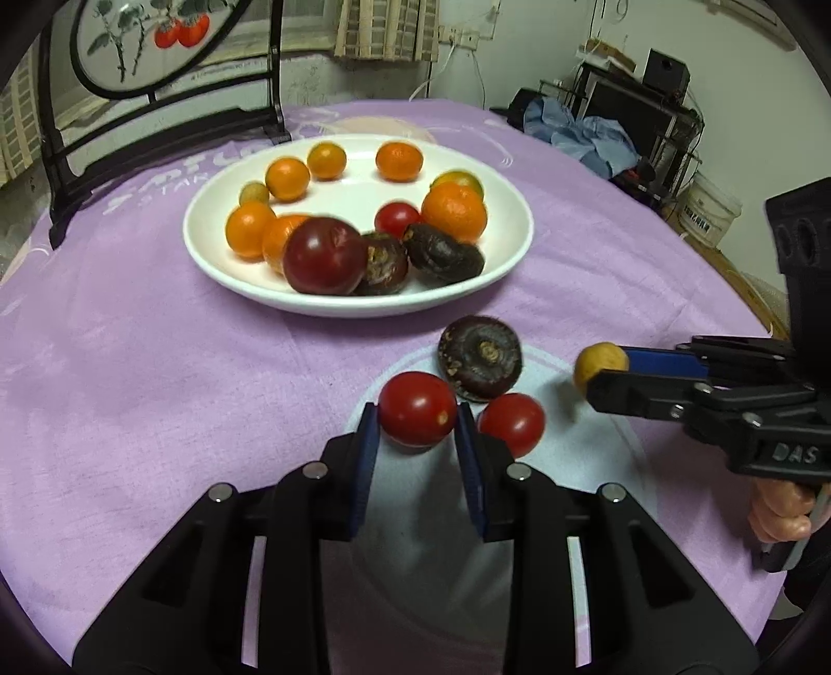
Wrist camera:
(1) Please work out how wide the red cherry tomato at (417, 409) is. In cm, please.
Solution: Something like 2.9 centimeters.
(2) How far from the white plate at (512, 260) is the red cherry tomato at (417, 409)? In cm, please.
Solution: Straight line: 10.3 centimeters.
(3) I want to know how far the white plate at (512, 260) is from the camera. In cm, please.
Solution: Maybe 16.7 centimeters.
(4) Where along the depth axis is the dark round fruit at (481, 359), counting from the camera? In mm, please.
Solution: 145 millimeters.
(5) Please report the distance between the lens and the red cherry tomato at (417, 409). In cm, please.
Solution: Around 10.8 centimeters.
